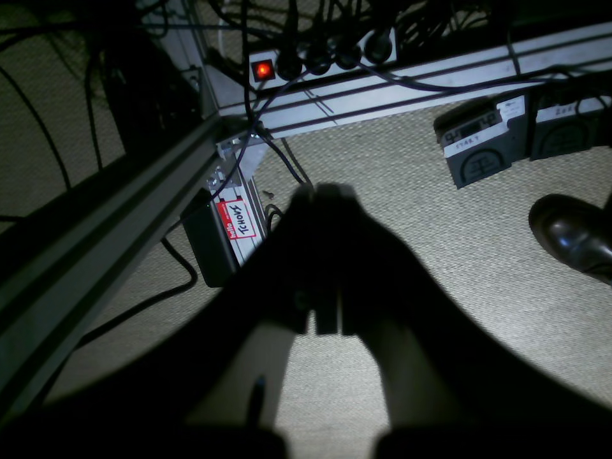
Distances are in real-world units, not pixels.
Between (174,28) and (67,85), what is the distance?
343 millimetres

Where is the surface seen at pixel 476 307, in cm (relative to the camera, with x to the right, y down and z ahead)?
(37.0, 16.9, 72.8)

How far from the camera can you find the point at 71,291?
0.236m

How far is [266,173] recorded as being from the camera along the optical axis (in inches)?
24.36

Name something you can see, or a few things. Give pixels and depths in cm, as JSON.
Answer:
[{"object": "power strip", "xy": [320, 60], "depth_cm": 47.3}, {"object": "brown shoe", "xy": [575, 236], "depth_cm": 55.6}]

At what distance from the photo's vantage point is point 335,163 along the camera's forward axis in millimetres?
596

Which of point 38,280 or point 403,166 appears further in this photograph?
point 403,166

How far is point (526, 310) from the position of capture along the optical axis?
2.359 ft

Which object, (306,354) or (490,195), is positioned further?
(306,354)

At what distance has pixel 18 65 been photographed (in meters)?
0.654

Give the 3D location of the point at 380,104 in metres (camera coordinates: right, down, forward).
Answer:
(0.106, -0.175, 0.485)

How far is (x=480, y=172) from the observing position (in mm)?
547

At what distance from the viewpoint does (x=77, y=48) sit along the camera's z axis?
0.621m

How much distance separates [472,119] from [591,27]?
0.172 m

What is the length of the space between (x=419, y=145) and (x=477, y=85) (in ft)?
0.421

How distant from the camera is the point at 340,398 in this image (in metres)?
0.948

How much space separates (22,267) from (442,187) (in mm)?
563

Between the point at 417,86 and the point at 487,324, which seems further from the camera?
the point at 487,324
